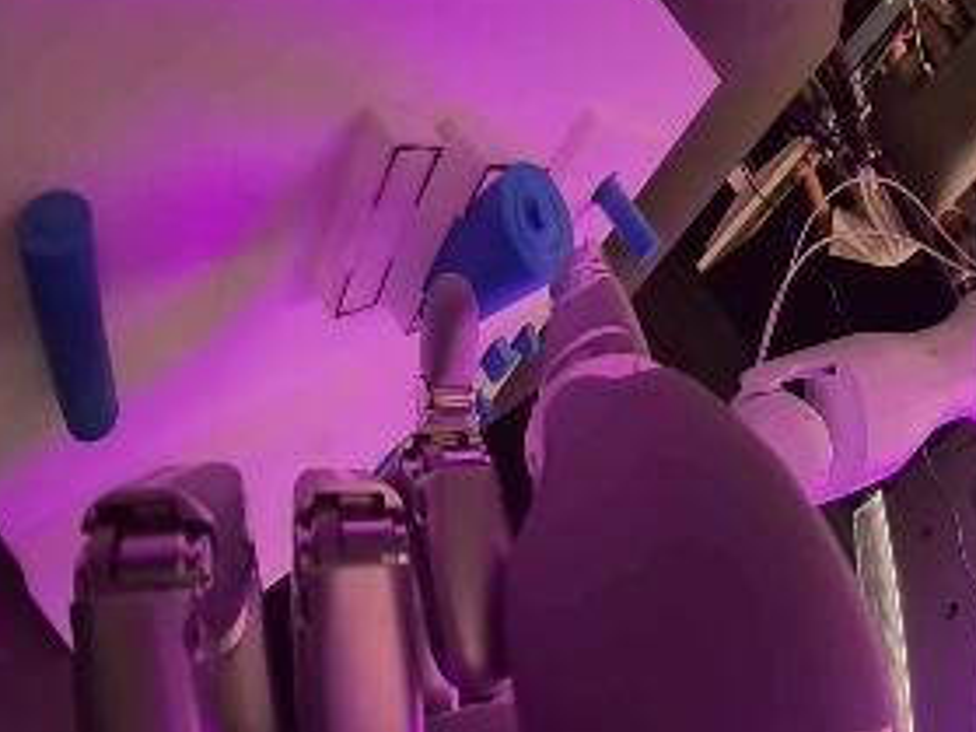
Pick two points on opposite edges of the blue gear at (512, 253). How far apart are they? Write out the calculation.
Actual span ~ 3.4 cm
Edges: (458, 215), (550, 280)
Span in pixels = sqrt((550 - 458)**2 + (280 - 215)**2) = 113 px
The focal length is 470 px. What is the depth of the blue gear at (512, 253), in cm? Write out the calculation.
Distance from the camera = focal length * actual span / span in pixels = 470 * 3.4 / 113 = 14.1 cm
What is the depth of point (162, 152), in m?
0.070
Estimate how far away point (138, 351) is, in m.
0.096
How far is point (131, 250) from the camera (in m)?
0.077
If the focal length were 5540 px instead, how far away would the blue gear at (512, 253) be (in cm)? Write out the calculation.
Distance from the camera = focal length * actual span / span in pixels = 5540 * 3.4 / 113 = 166.7 cm
